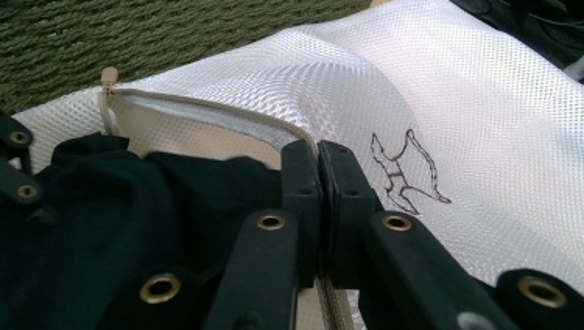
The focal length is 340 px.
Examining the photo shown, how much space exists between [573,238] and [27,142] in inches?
12.97

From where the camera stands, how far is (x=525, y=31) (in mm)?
1493

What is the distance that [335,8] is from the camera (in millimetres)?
358

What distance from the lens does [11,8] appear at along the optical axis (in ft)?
0.617

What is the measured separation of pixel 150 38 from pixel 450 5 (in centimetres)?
32.1

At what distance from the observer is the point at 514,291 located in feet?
0.190

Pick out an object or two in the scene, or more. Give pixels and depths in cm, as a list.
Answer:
- bag [460, 109]: 30.3 cm
- garment [111, 228]: 13.6 cm

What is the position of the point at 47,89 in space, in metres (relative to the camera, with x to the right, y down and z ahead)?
(-0.173, -0.053, 0.232)

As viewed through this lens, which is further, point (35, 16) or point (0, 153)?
point (35, 16)

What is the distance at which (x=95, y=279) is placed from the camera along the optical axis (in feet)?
0.371

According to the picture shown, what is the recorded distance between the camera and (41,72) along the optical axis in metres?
0.222

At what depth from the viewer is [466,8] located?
5.087 ft

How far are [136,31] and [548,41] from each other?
1785 millimetres

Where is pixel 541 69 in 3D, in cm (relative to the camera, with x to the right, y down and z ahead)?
(23.3, -9.0, 31.7)

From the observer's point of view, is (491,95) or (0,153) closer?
(0,153)

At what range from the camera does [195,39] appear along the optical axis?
28.0 centimetres

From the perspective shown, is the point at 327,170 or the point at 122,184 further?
the point at 122,184

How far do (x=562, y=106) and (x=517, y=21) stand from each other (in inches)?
60.97
